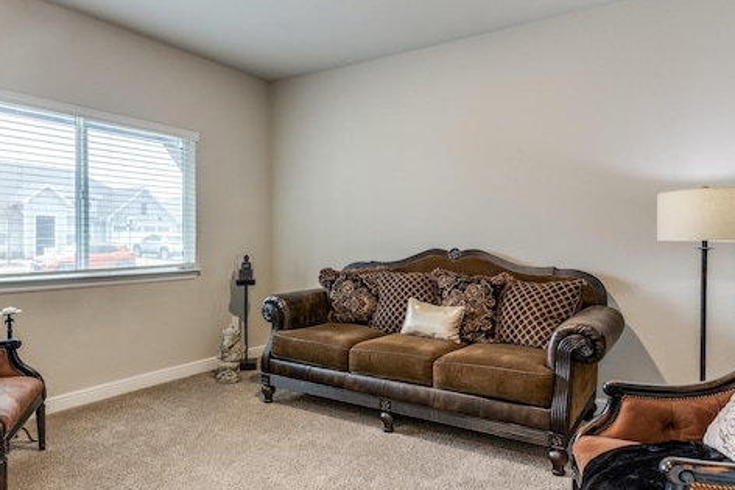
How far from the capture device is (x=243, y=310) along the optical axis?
479 centimetres

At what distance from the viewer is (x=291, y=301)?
371 cm

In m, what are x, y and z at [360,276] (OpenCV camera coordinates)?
(-0.05, 0.24, 3.96)

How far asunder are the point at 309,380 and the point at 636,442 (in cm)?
214

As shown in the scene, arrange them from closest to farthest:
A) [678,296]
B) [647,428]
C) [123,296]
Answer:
[647,428], [678,296], [123,296]

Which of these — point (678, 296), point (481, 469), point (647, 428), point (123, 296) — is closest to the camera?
point (647, 428)

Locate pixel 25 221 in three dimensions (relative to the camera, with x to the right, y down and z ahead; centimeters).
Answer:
(-221, -15, 329)

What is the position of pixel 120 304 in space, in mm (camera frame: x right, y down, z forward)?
(-1838, 440, 3790)

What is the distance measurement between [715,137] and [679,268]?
813 millimetres

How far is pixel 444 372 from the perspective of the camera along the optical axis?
288 cm

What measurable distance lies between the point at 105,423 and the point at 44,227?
1354 millimetres

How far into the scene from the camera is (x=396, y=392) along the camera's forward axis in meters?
3.06

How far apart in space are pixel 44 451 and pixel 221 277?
6.78ft

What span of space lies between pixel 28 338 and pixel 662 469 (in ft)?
11.6

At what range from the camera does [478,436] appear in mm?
3015

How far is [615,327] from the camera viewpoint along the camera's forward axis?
114 inches

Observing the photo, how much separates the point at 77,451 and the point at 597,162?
141 inches

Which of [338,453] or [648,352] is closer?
[338,453]

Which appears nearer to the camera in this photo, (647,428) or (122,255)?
(647,428)

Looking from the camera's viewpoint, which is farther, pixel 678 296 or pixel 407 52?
pixel 407 52

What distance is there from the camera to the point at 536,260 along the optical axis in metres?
3.65

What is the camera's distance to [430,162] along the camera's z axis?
4099 millimetres

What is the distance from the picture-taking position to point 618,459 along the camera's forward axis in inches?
61.3
